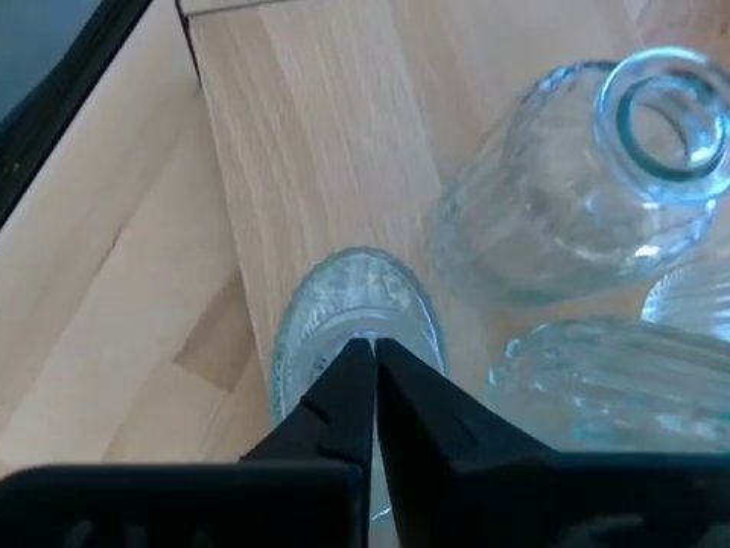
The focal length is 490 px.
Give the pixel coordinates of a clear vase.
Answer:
(355, 305)

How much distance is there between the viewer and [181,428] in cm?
21.6

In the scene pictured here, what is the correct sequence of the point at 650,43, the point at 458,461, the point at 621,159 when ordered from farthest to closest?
the point at 650,43 → the point at 621,159 → the point at 458,461

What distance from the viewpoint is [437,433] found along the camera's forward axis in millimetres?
66

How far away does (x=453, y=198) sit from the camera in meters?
0.192

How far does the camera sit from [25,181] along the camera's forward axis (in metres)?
0.225

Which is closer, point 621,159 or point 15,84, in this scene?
point 621,159

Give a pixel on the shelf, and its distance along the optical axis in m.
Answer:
(286, 137), 0.203 m

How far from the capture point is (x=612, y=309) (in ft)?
0.679

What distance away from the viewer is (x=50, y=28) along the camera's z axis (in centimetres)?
24.2

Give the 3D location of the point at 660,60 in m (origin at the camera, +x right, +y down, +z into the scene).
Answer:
(0.065, -0.047, 0.114)

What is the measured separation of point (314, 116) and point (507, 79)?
3.51 inches

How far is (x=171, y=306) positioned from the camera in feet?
0.738

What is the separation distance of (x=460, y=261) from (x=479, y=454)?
13.8 cm

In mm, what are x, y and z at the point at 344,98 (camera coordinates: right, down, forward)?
(-9, -74, 209)

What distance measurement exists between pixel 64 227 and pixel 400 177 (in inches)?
6.29

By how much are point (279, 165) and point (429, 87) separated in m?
0.075

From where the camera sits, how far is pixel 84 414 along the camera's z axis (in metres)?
0.211

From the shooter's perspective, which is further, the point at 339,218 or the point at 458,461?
the point at 339,218
